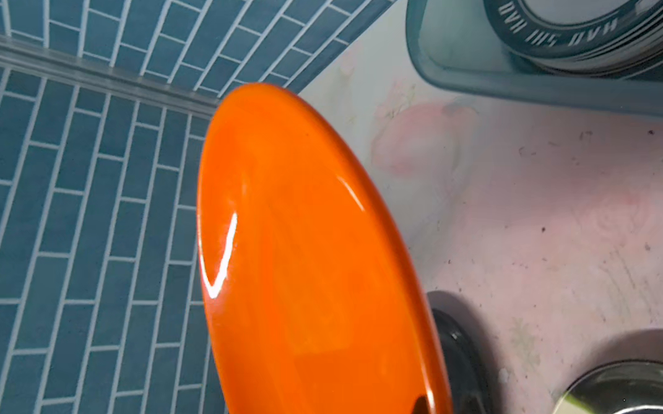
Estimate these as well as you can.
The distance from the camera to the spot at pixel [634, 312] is 8.5 in.
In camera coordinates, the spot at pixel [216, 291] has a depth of 7.6 in.
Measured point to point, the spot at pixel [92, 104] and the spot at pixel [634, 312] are 33.3 in apart.
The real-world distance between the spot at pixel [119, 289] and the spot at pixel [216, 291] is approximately 25.9 in.
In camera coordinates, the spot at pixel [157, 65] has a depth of 31.2 in.
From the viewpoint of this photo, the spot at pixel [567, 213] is 10.3 in away.
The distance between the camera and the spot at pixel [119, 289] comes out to 31.0 in.
